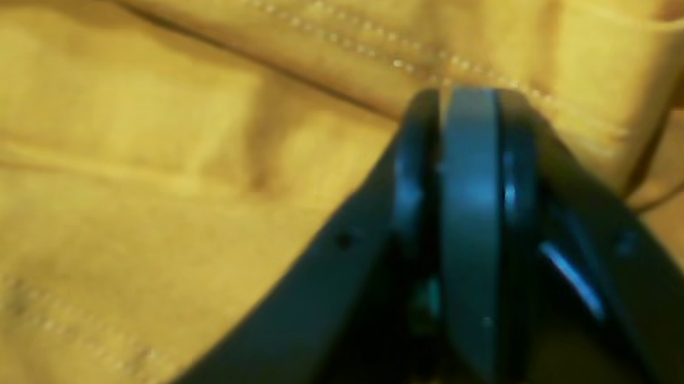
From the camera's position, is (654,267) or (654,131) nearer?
(654,267)

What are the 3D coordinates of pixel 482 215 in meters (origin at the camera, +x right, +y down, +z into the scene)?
(0.018, 0.003, 0.086)

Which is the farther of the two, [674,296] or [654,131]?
[654,131]

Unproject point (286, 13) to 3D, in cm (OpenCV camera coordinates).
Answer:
(-0.9, -3.2, 12.7)

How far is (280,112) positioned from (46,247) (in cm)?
4.7

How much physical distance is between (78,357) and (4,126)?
5.2 centimetres

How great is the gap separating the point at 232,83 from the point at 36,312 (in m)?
0.053

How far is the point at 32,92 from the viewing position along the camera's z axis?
0.503ft

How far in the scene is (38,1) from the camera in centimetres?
15.8

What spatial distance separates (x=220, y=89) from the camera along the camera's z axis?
145mm

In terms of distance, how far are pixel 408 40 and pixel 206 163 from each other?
0.159 feet

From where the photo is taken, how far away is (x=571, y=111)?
113mm

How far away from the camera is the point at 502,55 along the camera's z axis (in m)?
0.118

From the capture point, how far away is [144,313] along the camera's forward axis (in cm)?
12.7

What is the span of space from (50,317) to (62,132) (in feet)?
0.130

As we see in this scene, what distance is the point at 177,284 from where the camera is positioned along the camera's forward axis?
12.8cm

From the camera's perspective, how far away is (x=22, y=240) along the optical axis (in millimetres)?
135

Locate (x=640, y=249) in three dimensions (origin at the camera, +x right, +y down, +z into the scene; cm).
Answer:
(3.4, 0.7, 7.6)

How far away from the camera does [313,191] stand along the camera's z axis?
5.38 inches

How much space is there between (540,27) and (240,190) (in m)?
0.065
